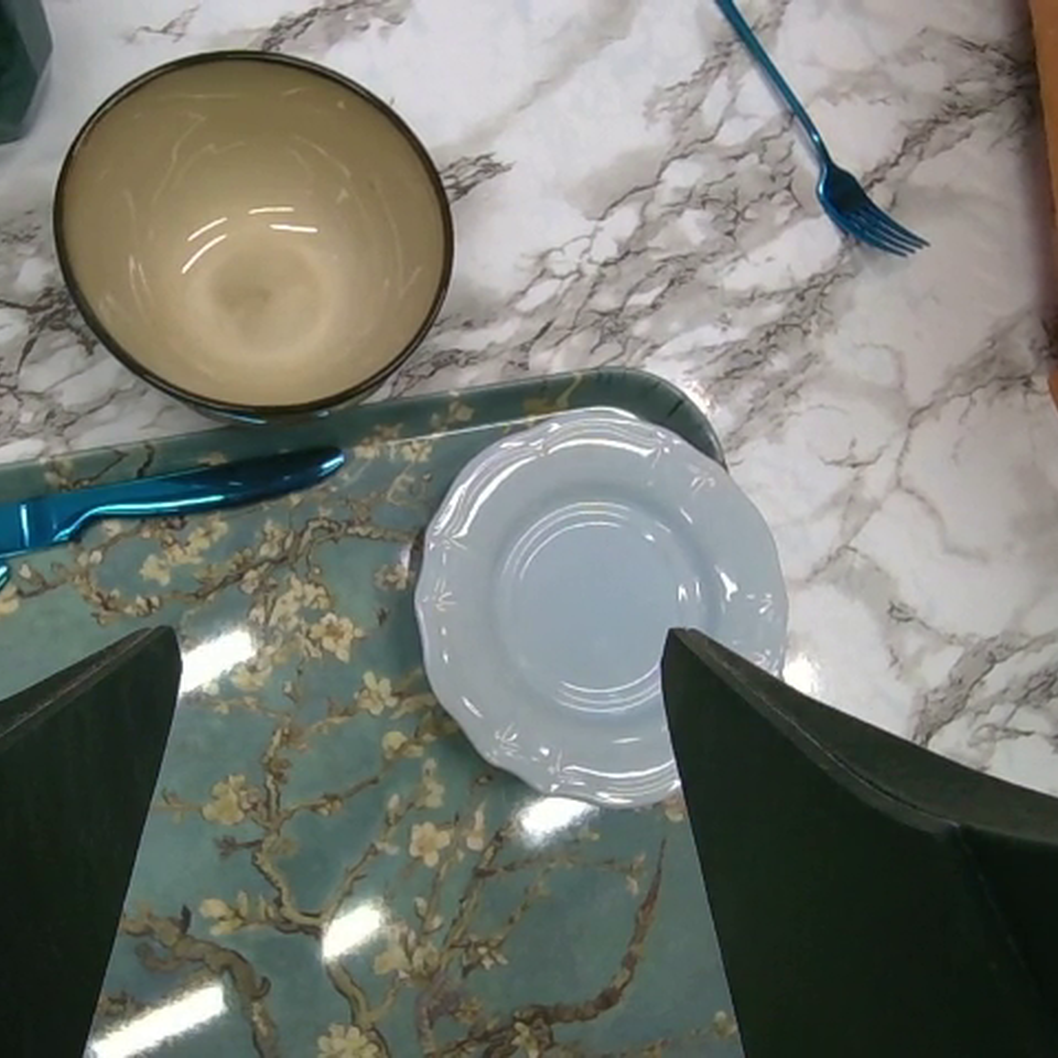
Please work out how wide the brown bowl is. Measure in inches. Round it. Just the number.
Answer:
5
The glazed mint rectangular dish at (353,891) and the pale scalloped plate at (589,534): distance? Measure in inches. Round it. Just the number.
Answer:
6
